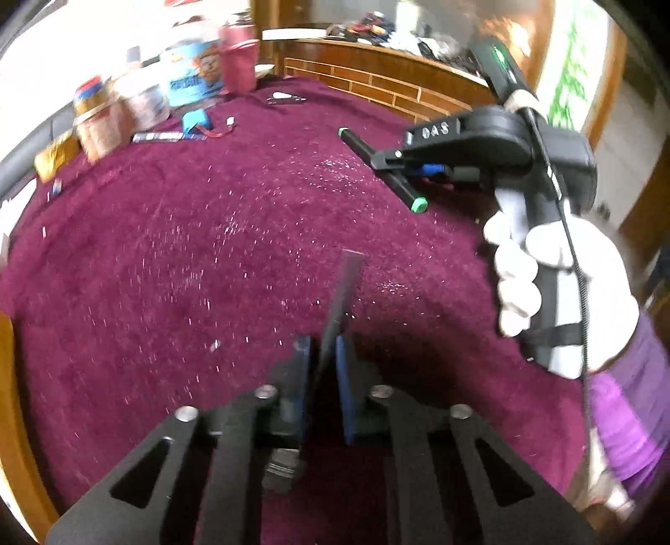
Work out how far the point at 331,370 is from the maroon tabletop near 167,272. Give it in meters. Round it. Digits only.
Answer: 0.12
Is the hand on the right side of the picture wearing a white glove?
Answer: Yes, it is.
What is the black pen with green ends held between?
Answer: The jaws of the hand-held gripper on the right.
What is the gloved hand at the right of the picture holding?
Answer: A black hand-held gripper.
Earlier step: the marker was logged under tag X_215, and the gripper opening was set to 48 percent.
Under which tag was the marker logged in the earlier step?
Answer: The marker was logged under tag X_215.
